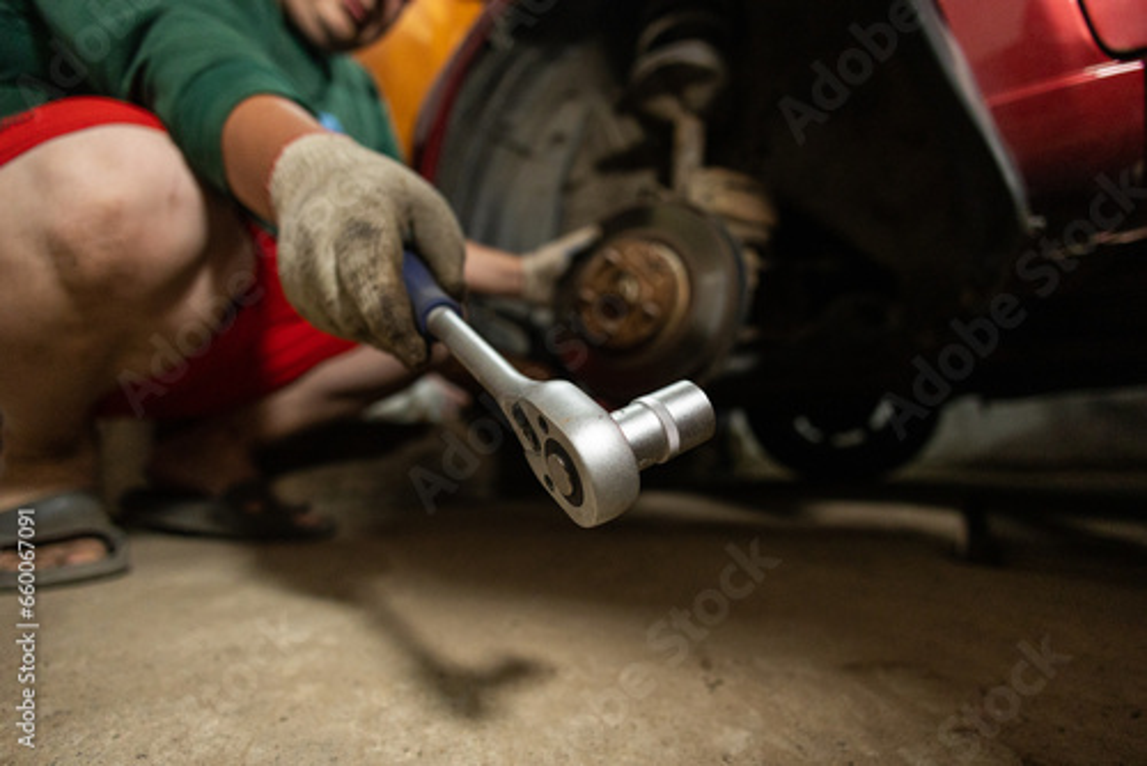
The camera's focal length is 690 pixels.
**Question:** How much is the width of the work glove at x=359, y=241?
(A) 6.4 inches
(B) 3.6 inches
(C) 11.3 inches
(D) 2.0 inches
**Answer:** B

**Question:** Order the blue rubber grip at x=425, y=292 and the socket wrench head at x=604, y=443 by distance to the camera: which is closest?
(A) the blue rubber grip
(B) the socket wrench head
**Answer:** B

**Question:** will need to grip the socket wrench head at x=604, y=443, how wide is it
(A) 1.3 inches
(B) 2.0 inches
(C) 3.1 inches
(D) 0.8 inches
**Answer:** B

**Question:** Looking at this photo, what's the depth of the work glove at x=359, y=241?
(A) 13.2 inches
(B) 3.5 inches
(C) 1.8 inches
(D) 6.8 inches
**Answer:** A

